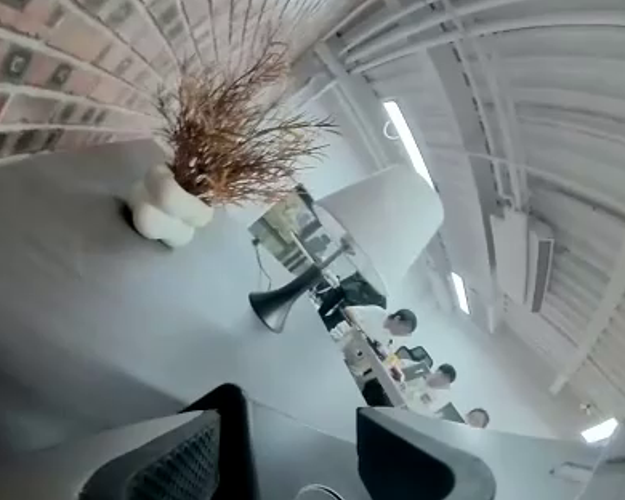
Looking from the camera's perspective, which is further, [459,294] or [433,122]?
[459,294]

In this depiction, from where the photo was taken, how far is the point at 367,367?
1.67 m

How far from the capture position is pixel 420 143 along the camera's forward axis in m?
2.80

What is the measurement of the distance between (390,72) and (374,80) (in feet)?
1.19

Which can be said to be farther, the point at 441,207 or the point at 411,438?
the point at 441,207

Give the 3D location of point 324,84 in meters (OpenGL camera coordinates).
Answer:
(0.186, 2.071, -2.799)

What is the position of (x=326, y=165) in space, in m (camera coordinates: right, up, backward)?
(0.206, 1.215, -3.474)

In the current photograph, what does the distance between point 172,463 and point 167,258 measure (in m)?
0.28

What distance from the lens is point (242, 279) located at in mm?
470

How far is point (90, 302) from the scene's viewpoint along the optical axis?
0.14 m

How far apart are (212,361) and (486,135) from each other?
2.58 metres

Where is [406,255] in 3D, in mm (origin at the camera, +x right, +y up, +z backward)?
(150, -7, -382)

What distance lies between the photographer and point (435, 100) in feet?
7.21

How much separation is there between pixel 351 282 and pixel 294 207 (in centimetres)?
170.1

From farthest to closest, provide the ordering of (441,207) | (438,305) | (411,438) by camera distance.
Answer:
(438,305) > (441,207) > (411,438)

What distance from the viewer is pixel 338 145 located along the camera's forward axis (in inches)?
134.08

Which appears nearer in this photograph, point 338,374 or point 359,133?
point 338,374

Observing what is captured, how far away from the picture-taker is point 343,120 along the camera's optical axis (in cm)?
329.5

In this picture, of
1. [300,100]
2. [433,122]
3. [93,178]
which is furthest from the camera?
[300,100]

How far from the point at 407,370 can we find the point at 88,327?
192.2 cm

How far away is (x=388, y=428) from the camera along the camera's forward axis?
0.252 ft

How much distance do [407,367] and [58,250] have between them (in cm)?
194.8

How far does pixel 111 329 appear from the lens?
0.14 m
